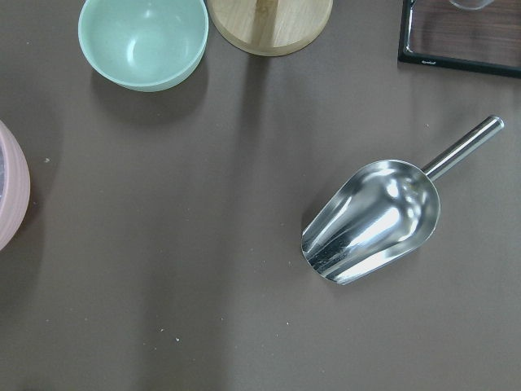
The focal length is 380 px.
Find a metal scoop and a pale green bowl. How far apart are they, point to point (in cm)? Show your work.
Metal scoop: at (374, 221), depth: about 39.9 cm
Pale green bowl: at (143, 39), depth: about 43.8 cm
Gap in the image plane: about 33.1 cm
Depth gap = 43.8 - 39.9 = 3.9 cm
Straight-line distance = sqrt(gap in the image plane^2 + depth gap^2) = sqrt(33.1^2 + 3.9^2) = 33.3 cm
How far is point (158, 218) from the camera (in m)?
0.417
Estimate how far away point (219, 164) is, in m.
0.426
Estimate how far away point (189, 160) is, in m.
0.426
